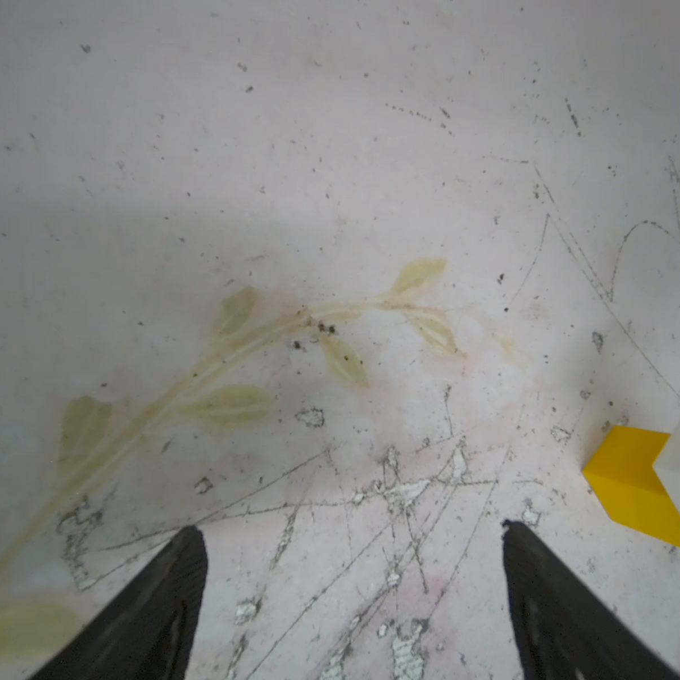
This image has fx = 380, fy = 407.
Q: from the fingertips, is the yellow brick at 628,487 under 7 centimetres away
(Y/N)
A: N
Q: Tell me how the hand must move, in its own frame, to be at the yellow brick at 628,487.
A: right: 12.0 centimetres, down: 4.5 centimetres, forward: 5.8 centimetres
